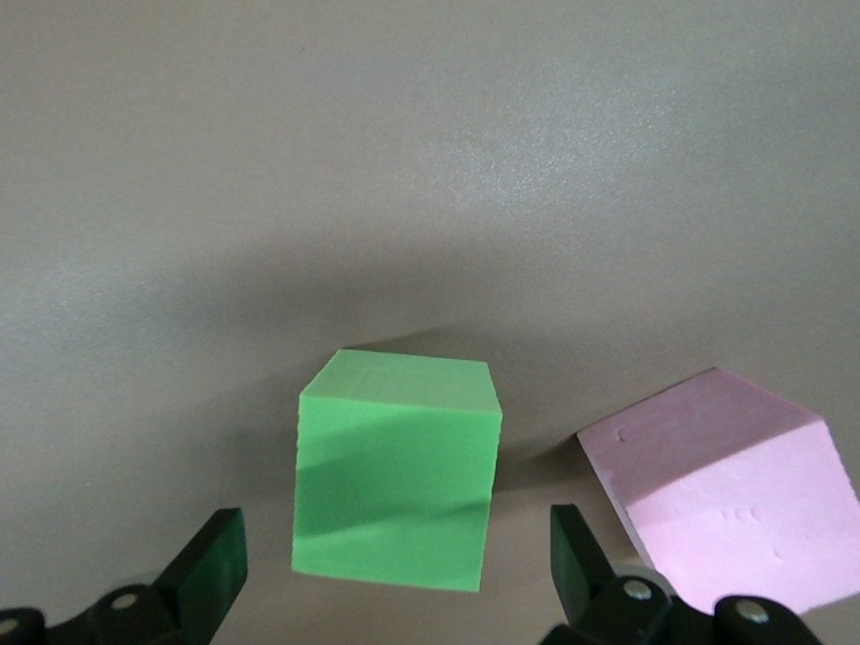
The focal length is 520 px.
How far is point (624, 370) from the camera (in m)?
0.206
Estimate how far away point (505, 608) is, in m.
0.227
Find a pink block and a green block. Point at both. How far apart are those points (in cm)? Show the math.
Pink block: at (723, 477), depth ≈ 15.3 cm
Green block: at (398, 430), depth ≈ 15.1 cm
Difference across the image ≈ 9.8 cm
Depth difference = 15.3 - 15.1 = 0.2 cm
Distance = √(difference across the image² + depth difference²) = √(9.8² + 0.2²) = 9.8 cm
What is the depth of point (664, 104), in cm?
18.8
